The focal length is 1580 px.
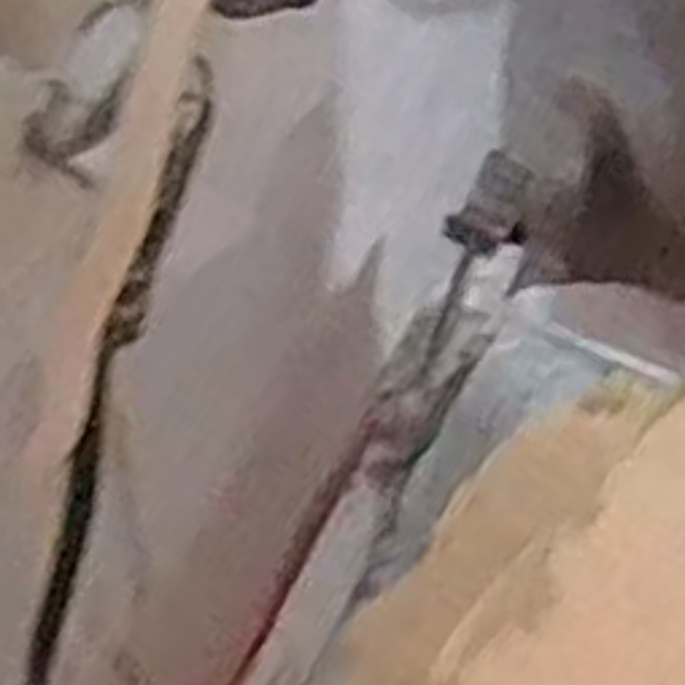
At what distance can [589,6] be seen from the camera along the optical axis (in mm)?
1025

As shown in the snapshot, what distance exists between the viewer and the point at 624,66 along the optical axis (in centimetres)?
106.7

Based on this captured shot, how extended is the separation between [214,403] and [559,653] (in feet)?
1.499

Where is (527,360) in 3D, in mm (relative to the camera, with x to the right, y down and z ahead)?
(103, 10, 885)

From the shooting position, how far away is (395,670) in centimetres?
43.2

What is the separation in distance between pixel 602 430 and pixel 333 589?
38.5 centimetres

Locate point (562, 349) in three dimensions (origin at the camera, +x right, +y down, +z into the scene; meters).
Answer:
(0.124, 0.004, 0.897)

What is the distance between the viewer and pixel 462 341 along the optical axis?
80.2cm

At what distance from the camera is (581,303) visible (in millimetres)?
1236

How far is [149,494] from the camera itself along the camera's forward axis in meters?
0.791

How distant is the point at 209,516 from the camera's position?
83.0 centimetres

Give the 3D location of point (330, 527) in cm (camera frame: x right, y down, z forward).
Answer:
(-0.6, 9.0, 77.7)

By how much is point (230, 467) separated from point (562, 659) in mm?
484

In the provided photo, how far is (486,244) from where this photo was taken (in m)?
0.675

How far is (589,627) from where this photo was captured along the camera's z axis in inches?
13.88

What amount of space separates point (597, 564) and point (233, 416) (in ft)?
1.562
